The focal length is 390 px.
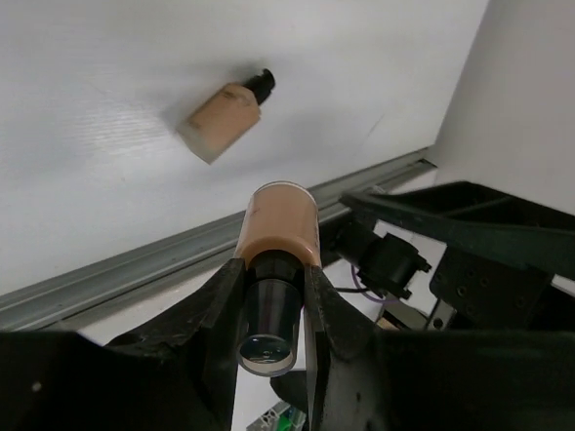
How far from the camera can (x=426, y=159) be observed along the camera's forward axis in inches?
31.81

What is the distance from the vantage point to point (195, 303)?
0.313 feet

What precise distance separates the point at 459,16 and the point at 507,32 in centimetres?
13.7

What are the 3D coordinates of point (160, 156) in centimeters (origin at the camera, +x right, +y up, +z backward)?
(-11.0, 5.1, -33.3)

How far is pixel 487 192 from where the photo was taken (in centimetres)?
18.0

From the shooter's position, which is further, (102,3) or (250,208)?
(102,3)

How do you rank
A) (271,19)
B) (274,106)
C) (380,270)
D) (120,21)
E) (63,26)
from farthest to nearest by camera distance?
(380,270)
(274,106)
(271,19)
(120,21)
(63,26)

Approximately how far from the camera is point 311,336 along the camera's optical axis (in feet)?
0.288

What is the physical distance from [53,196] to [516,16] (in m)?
0.713

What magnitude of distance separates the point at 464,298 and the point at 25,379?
19.2cm

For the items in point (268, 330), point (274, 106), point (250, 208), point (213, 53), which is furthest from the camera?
point (274, 106)

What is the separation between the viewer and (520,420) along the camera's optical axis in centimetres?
2.9

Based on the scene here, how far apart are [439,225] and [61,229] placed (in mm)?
287

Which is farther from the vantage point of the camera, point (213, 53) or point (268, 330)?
point (213, 53)

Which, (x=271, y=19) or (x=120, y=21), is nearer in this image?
(x=120, y=21)

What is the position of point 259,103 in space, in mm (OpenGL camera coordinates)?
(-26, 101, -349)

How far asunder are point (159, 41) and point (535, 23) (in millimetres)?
609

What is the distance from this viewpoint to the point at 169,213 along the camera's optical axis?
371 mm

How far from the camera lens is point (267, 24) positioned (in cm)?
34.3

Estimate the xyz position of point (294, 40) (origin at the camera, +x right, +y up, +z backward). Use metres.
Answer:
(0.007, 0.169, -0.372)

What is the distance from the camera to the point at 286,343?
0.382ft

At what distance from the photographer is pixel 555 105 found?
2.027 feet

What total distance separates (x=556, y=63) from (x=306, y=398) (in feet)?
2.235
